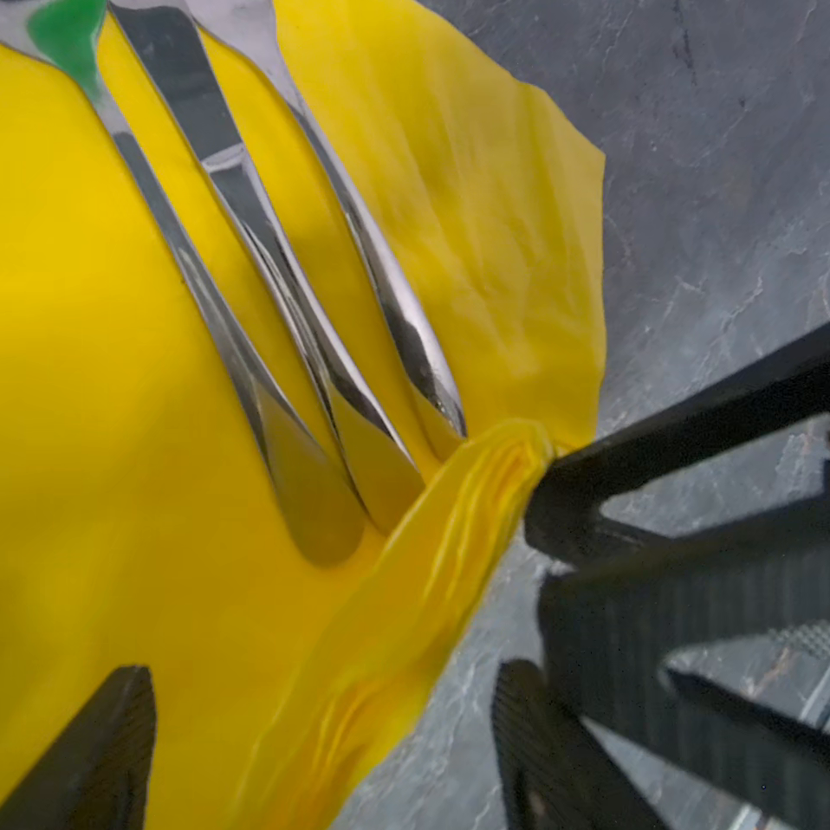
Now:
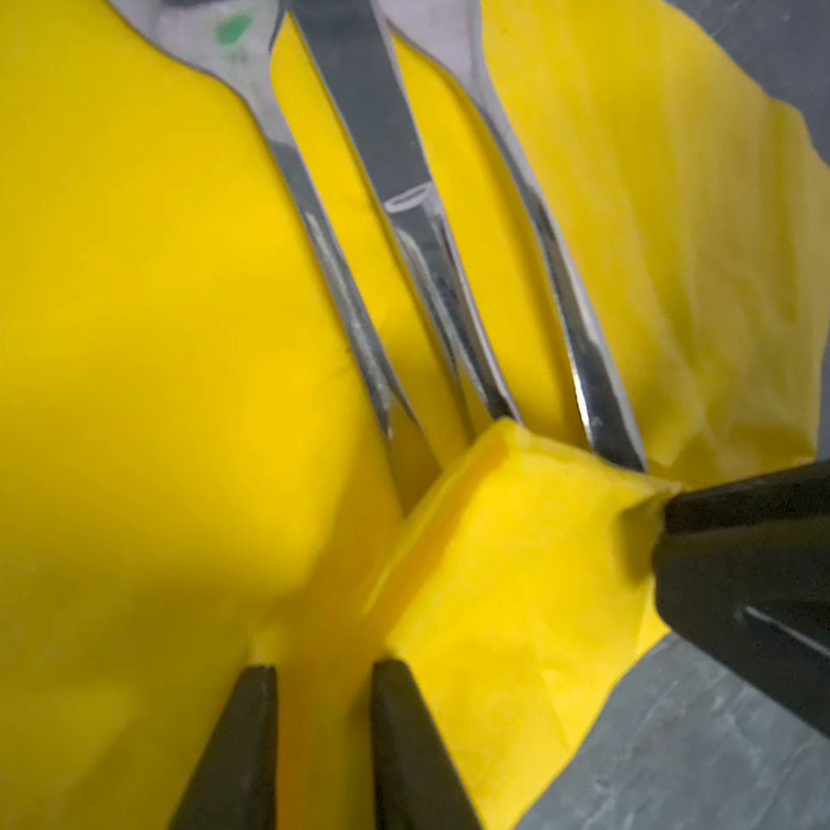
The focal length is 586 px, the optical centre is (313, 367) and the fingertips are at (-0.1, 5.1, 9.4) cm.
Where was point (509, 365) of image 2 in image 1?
[324, 294]
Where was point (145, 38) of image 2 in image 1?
out of view
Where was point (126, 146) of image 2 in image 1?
out of view
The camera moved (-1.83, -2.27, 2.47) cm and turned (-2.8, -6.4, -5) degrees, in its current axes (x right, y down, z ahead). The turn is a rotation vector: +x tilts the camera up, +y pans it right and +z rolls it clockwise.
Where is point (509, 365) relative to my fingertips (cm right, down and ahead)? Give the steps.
Match in image 1: (324, 294)
Lens distortion: small
With the camera's turn undone = (324, 294) rotated by (2.8, 6.4, 5) degrees = (398, 268)
Disparity in x = 398 - 509 = -111 px
Pixels from centre = 398 - 313 = 85 px
Depth = (focal length * move right - pixels from centre * move ahead) / disparity = (586 * (-1.83) - 85 * 2.47) / (-111) = (-1072.38 - 209.95) / (-111) = -1282.33 / (-111) = 11.6 cm
Right of the camera = (x - centre x) * depth / focal length = (509 - 313) * 11.6 / 586 = 3.9 cm
Down from the camera = (y - centre y) * depth / focal length = (365 - 367) * 11.6 / 586 = 0.0 cm
From the fingertips = (right, down, depth) - fingertips = (3.9, 0.0, 11.6) - (-0.1, 5.1, 9.4) = (4.0, -5.1, 2.2) cm
If I closed now, would that point be between the fingertips? no
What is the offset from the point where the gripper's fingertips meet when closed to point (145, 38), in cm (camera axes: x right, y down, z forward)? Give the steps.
Match in image 1: out of view, so can't triangulate
Depth by eye: about 9.1 cm
Right of the camera: about -2.6 cm
Down from the camera: about -4.8 cm
From the fingertips = (right, down, depth) - fingertips = (-2.6, -4.8, 9.1) - (-0.1, 5.1, 9.4) = (-2.5, -9.9, -0.3) cm
If I closed now, would that point be between the fingertips? no
